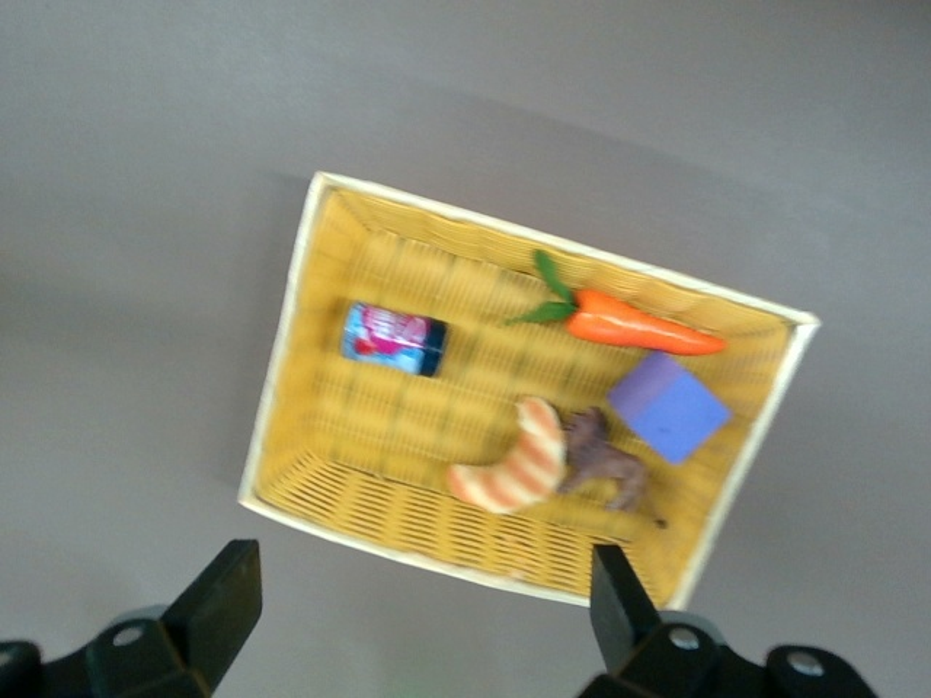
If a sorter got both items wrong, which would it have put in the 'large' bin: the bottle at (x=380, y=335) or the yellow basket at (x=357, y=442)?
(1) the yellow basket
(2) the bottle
2
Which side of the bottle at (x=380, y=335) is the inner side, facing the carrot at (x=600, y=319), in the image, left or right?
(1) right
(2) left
1
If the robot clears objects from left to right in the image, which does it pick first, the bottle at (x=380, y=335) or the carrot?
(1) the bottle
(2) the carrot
1
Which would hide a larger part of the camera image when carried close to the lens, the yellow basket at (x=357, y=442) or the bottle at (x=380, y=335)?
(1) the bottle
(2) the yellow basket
2
